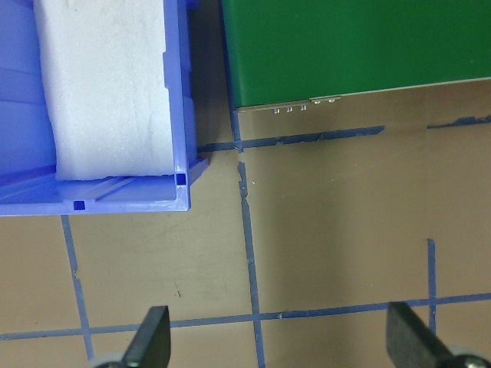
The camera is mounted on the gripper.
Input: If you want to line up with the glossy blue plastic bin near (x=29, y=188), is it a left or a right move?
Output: left
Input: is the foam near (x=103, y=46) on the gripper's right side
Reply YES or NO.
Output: NO.
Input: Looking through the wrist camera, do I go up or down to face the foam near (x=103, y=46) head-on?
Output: up
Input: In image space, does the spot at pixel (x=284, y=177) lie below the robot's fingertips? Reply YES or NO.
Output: NO.
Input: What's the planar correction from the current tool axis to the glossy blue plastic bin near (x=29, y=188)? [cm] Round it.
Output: left 24; up 3
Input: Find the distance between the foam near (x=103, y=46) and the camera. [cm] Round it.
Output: 39
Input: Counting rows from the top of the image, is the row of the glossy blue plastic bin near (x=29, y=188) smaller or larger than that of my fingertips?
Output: Smaller.
